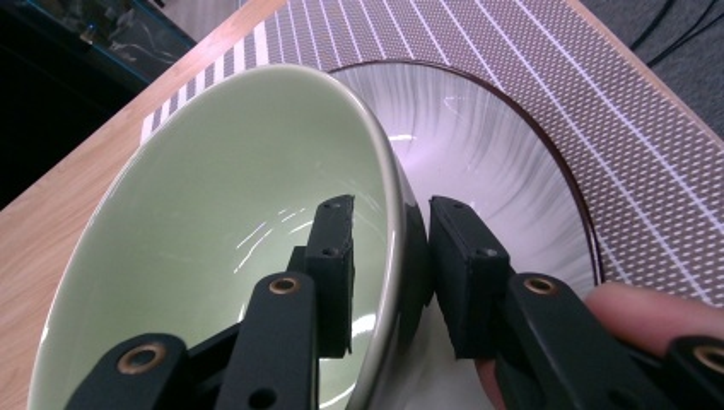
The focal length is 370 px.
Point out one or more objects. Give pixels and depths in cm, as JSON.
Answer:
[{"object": "pale green bowl", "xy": [231, 238], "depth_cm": 14.9}, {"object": "mat", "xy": [545, 77], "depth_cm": 14.4}, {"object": "white plate", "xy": [504, 161], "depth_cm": 11.7}]

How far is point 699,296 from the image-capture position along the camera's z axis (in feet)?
0.313

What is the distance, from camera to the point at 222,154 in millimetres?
136

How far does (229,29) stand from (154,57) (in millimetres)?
1505

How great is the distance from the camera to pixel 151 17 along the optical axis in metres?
1.605

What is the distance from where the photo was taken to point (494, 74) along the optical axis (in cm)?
15.7

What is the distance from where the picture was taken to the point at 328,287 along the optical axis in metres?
0.071

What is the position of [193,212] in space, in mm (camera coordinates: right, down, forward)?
(-65, 3, 144)

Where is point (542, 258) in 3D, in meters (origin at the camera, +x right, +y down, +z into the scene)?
(0.050, 0.015, 0.103)

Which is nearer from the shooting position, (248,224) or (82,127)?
(248,224)

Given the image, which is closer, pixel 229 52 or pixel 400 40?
pixel 400 40

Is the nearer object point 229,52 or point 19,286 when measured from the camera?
point 229,52

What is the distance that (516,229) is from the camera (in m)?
0.113

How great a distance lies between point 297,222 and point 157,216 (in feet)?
0.171

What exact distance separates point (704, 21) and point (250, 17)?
0.972 meters

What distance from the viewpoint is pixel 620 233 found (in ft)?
0.361

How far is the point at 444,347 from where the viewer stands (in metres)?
0.100

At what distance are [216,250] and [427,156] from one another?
9.1 centimetres
